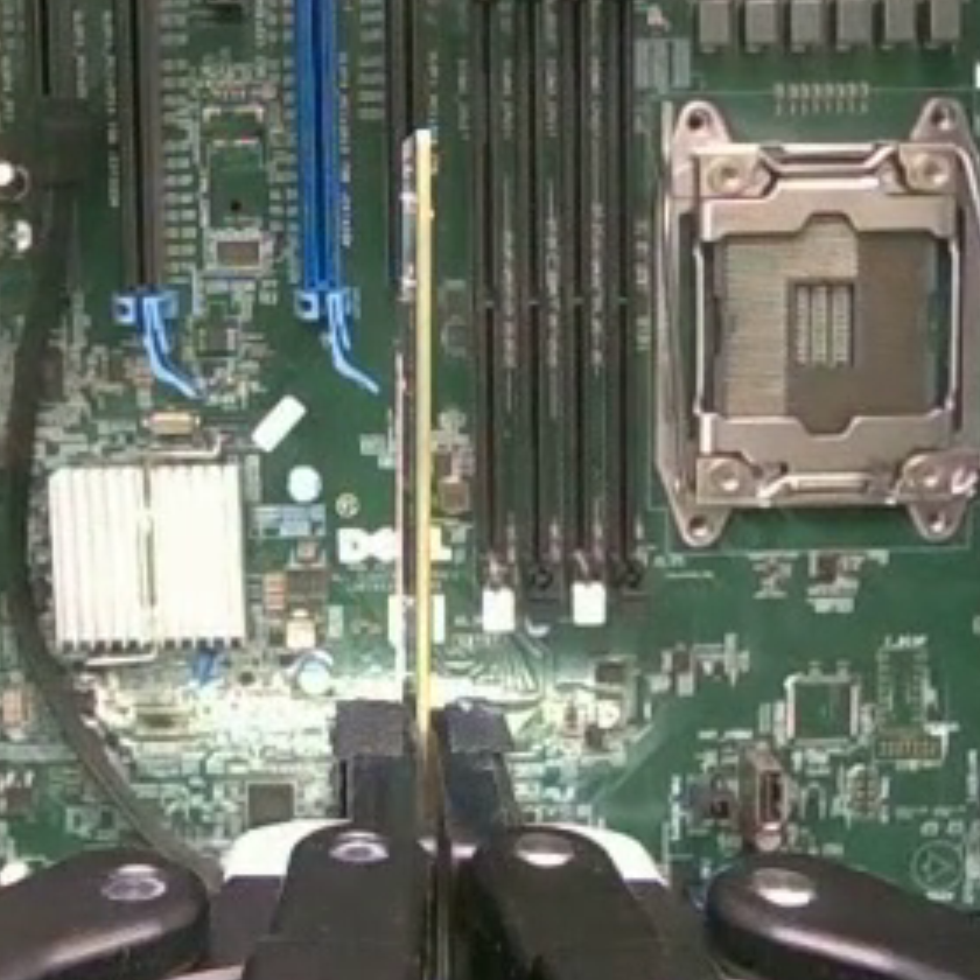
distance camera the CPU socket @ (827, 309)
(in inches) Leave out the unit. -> 12.5
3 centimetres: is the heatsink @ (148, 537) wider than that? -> Yes.
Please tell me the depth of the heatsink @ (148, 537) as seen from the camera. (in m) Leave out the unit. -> 0.321
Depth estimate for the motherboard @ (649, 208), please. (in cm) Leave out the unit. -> 31.8
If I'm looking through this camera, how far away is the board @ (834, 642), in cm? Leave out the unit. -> 32.7
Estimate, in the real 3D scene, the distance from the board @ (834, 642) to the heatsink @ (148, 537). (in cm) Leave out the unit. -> 16.4
